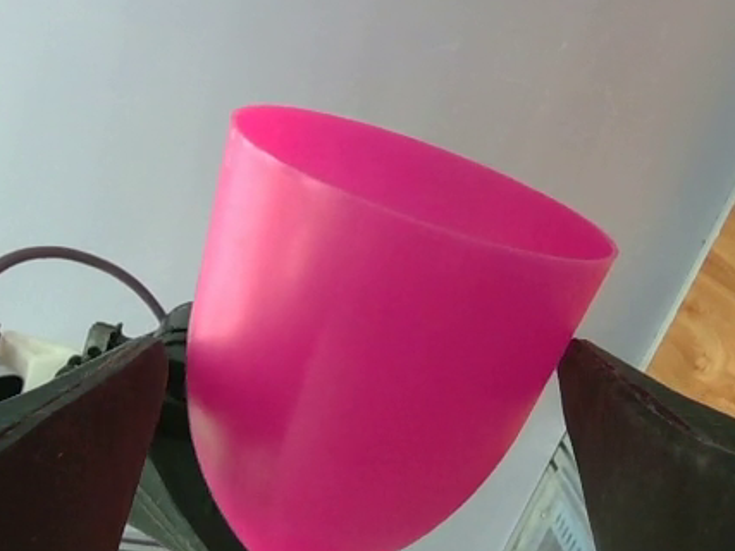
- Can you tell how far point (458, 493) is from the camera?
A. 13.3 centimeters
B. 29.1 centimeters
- A.
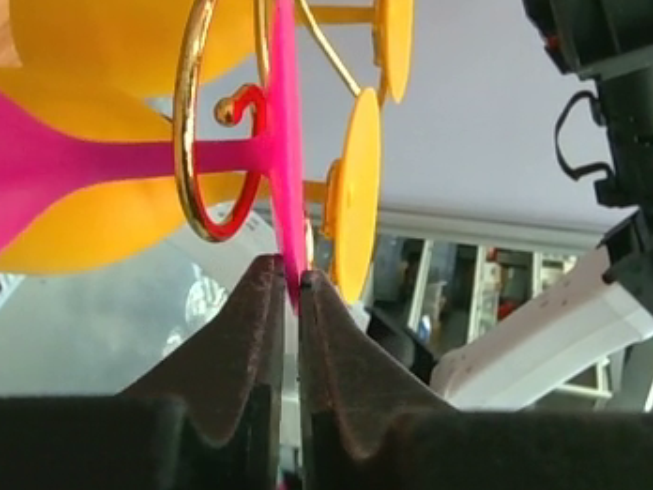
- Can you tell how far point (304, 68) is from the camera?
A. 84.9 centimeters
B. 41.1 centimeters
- A.
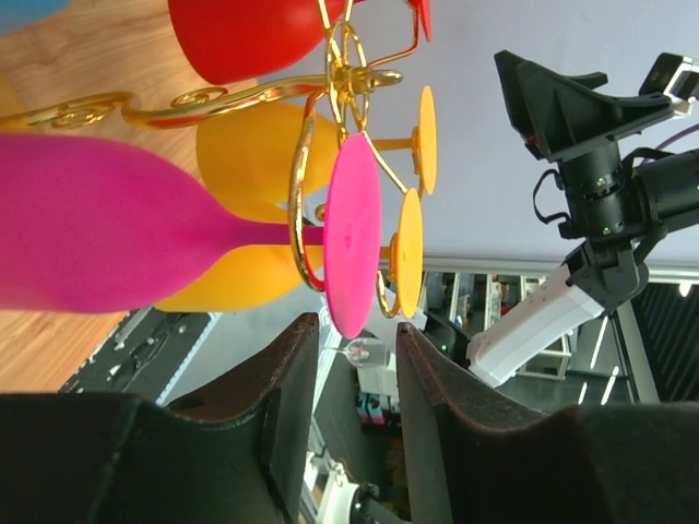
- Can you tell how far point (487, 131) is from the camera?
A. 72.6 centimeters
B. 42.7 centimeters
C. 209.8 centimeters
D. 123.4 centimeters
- A.
